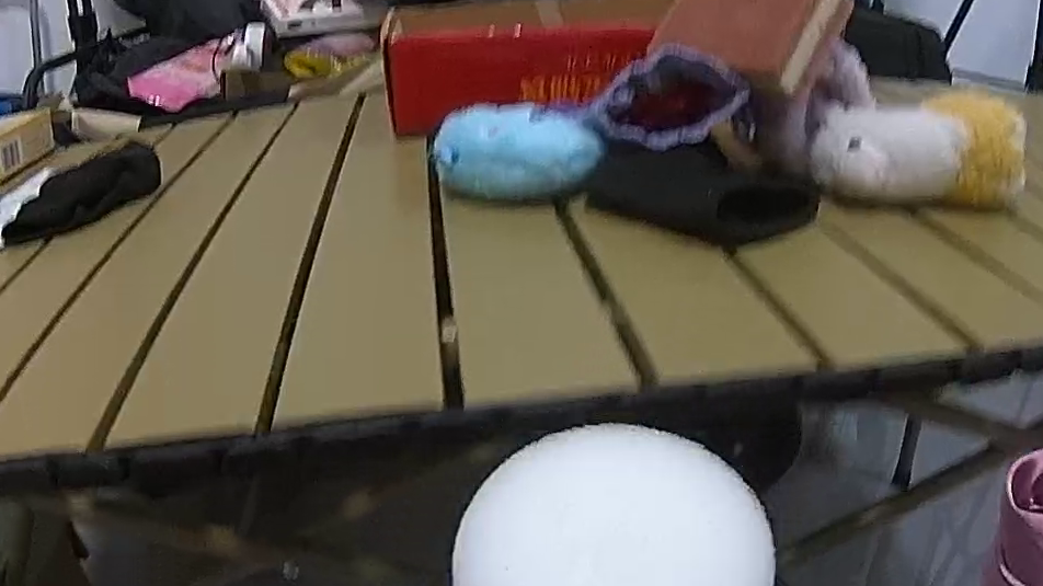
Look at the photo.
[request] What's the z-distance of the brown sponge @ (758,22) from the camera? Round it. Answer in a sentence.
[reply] The camera is separated from the brown sponge @ (758,22) by 38 centimeters.
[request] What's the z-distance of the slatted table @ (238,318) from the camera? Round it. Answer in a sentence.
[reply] The camera is separated from the slatted table @ (238,318) by 30 centimeters.
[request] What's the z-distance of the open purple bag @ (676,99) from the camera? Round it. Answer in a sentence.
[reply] The camera is separated from the open purple bag @ (676,99) by 41 centimeters.
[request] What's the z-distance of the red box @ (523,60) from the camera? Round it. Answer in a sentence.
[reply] The camera is separated from the red box @ (523,60) by 52 centimeters.
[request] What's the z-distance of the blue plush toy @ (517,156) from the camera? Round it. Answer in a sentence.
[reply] The camera is separated from the blue plush toy @ (517,156) by 38 centimeters.
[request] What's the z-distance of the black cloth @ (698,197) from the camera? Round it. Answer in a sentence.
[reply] The camera is separated from the black cloth @ (698,197) by 35 centimeters.
